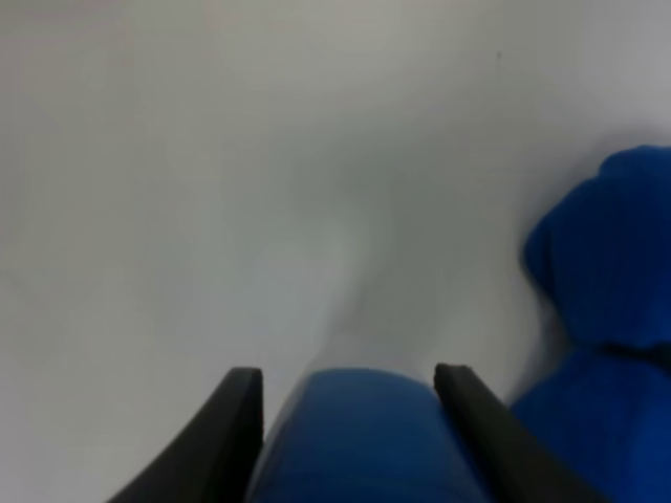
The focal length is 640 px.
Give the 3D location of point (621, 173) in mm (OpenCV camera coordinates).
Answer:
(102, -29, 233)

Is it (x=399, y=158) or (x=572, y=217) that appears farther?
(x=399, y=158)

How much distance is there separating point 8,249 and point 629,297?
9.71 inches

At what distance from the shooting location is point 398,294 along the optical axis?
0.272m

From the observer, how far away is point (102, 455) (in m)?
0.258

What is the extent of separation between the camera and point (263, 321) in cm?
26.9

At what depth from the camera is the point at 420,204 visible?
11.04 inches

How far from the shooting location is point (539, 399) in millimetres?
238

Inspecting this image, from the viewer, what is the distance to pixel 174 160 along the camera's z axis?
11.26 inches

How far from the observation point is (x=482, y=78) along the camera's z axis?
0.293 m

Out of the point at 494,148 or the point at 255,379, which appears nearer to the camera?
the point at 255,379

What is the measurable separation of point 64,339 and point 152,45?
139 millimetres

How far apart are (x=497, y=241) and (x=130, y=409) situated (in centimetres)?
16.9

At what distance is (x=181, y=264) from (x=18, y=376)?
0.261 feet

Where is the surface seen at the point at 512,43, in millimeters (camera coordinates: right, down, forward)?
(80, -96, 296)

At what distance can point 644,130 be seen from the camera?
28.6 centimetres

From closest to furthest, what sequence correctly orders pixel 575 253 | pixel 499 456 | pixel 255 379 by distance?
pixel 499 456
pixel 255 379
pixel 575 253

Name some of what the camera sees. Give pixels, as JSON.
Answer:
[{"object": "blue cap", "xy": [362, 439]}]
